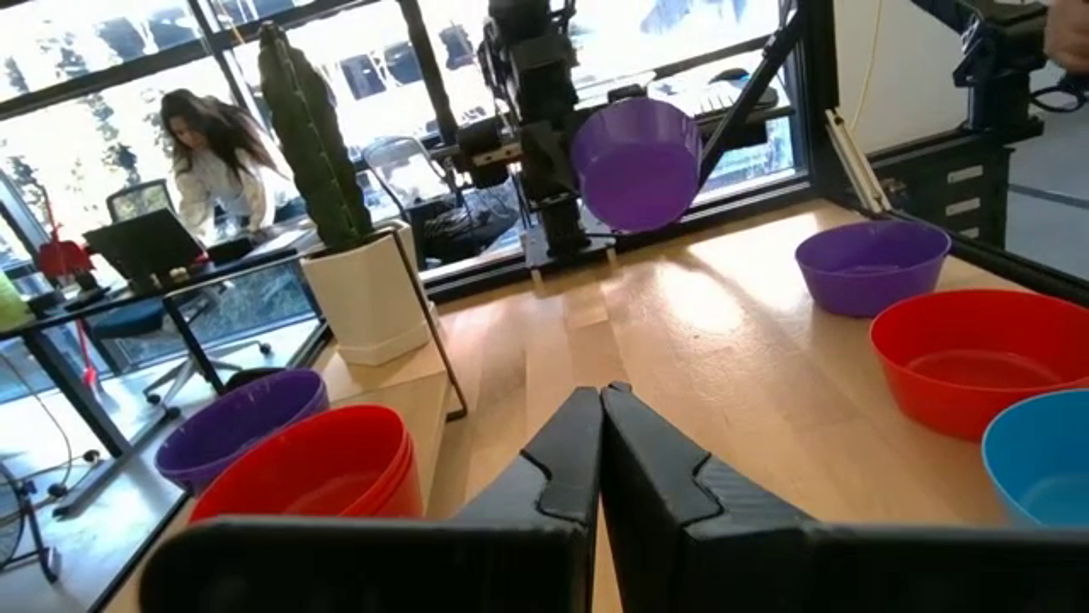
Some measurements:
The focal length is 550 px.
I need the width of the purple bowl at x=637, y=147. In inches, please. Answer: 4.2 inches
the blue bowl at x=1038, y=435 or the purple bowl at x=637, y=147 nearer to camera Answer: the blue bowl
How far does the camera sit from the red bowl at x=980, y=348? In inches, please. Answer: 15.2 inches
